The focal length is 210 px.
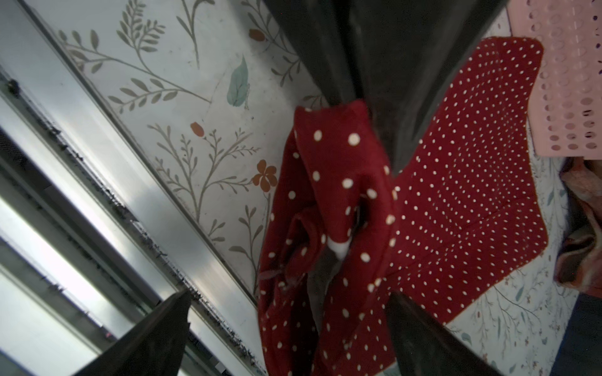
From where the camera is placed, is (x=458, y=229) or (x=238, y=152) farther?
(x=458, y=229)

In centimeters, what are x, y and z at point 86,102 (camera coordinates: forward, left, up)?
(10.9, 10.7, 4.0)

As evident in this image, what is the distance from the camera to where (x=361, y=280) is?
82mm

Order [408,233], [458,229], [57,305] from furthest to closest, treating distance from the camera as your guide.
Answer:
[458,229]
[408,233]
[57,305]

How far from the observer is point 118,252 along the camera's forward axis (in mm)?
117

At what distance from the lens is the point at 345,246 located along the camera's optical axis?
0.264ft

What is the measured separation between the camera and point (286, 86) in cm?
15.3

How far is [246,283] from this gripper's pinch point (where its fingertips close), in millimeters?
58

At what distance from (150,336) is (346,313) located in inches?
2.87

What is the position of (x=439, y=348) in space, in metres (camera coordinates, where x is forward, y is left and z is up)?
(0.066, -0.046, -0.048)

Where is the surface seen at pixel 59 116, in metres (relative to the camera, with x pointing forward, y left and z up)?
(0.106, 0.118, 0.032)

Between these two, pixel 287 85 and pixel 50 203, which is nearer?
pixel 50 203

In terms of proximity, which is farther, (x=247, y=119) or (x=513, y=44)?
(x=513, y=44)

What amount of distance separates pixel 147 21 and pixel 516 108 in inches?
16.71

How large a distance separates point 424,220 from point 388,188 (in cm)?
18.3

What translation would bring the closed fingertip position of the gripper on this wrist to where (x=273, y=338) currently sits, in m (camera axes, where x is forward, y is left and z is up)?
(0.030, 0.012, -0.035)

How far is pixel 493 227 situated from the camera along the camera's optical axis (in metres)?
0.268

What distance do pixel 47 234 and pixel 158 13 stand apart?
0.123m

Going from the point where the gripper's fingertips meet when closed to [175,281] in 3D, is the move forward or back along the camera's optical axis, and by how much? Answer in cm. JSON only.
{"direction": "forward", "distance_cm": 3.2}

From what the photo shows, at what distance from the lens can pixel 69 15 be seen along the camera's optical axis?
0.104m

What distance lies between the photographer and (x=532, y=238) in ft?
0.961

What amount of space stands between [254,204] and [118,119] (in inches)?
3.42

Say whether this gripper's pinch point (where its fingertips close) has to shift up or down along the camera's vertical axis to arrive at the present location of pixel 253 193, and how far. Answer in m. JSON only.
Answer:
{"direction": "up", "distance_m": 0.045}

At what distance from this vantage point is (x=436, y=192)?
22.2 cm

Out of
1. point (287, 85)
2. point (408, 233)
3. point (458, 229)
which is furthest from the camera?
point (458, 229)

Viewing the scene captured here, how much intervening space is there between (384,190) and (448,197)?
0.217 metres

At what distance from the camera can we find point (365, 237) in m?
0.076
